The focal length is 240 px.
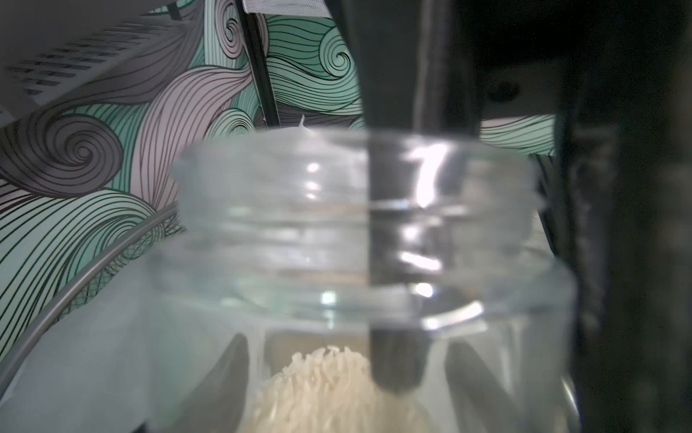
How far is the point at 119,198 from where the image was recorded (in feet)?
1.23

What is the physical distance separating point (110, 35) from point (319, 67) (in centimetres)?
48.9

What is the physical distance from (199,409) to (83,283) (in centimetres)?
14.5

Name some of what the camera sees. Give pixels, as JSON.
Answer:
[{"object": "jar", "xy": [337, 225]}]

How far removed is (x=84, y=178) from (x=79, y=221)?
56 mm

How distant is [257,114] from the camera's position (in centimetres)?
68.9

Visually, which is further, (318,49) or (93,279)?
(318,49)

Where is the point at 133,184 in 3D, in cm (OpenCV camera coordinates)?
(-33.9, -5.5, 39.3)

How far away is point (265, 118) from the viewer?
0.72m

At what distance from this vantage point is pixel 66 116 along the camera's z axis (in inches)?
11.91

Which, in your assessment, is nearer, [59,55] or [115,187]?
[59,55]

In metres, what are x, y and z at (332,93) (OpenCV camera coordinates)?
(-0.024, -0.322, 0.655)

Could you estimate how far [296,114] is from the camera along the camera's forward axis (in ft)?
2.37

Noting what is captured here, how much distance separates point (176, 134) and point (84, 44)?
0.960 ft

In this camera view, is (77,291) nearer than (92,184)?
Yes

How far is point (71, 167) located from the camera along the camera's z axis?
31.5 centimetres

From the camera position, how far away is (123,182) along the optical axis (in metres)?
0.38

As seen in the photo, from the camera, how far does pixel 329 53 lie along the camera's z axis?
591 millimetres
